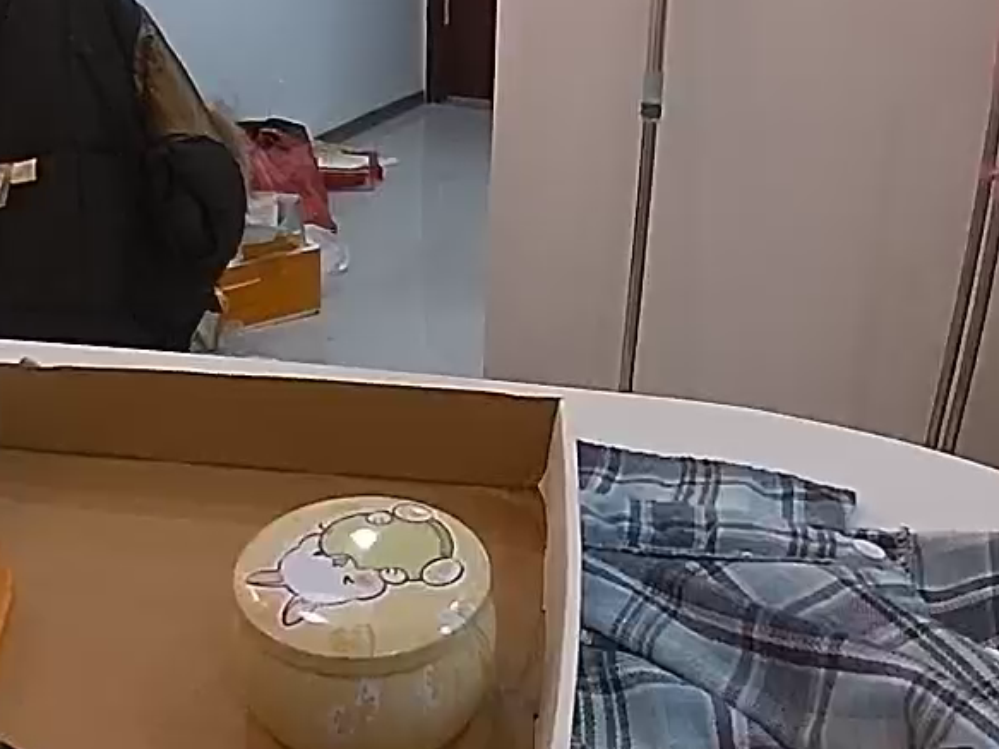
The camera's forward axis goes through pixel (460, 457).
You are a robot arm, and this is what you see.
Where would the cartoon lid be in the camera's coordinate system (x right, y down, z forward)? Give x, y, z in mm.
(-30, 33, 271)
